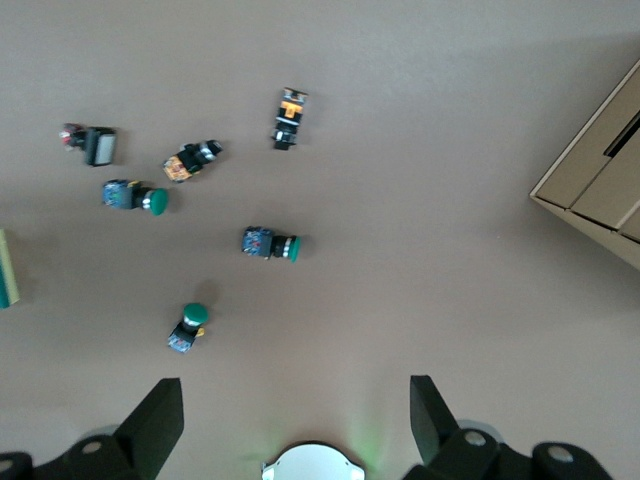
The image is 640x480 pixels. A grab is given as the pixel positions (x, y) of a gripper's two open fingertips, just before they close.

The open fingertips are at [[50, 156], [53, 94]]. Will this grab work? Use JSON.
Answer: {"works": false, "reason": "misses"}

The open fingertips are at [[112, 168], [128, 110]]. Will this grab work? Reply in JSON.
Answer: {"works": false, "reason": "slips"}

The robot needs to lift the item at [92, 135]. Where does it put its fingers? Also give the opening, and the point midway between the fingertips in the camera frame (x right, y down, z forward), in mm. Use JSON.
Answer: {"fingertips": [[90, 169], [100, 115]], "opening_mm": 77, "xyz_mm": [-307, -133, 519]}

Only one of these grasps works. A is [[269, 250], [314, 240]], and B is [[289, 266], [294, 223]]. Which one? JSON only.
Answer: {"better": "B", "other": "finger_hits_object"}

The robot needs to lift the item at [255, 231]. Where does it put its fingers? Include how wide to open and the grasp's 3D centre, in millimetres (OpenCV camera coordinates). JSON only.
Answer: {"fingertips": [[268, 262], [276, 224]], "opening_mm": 61, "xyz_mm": [-73, 3, 564]}

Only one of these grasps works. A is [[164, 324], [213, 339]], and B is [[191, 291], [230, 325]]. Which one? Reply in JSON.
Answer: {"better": "A", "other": "slips"}

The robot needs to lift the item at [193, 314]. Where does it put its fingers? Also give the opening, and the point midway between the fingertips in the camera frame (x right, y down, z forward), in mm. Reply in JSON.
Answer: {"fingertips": [[166, 329], [215, 317]], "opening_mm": 84, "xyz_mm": [-208, 130, 611]}

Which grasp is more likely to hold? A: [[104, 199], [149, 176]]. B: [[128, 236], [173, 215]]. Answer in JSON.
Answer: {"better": "A", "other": "slips"}

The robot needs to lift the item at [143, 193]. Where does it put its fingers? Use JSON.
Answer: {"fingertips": [[138, 213], [140, 173]]}

